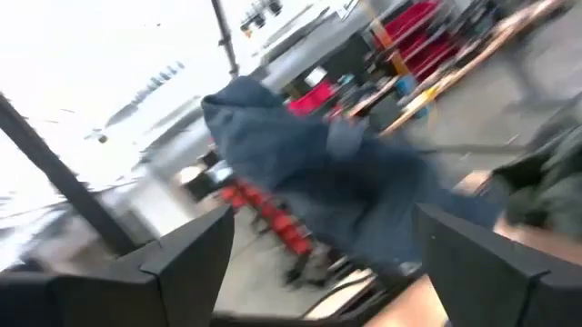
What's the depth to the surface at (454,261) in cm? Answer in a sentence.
The distance between the lens and the surface at (454,261) is 8.1 centimeters.
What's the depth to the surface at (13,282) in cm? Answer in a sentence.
The distance between the lens and the surface at (13,282) is 3.6 centimeters.
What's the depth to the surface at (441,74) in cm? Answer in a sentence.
The distance between the lens and the surface at (441,74) is 245.3 centimeters.
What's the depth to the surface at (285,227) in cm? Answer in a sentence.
The distance between the lens and the surface at (285,227) is 268.3 centimeters.
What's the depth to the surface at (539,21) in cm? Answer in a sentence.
The distance between the lens and the surface at (539,21) is 227.8 centimeters.
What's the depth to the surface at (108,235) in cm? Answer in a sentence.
The distance between the lens and the surface at (108,235) is 54.4 centimeters.
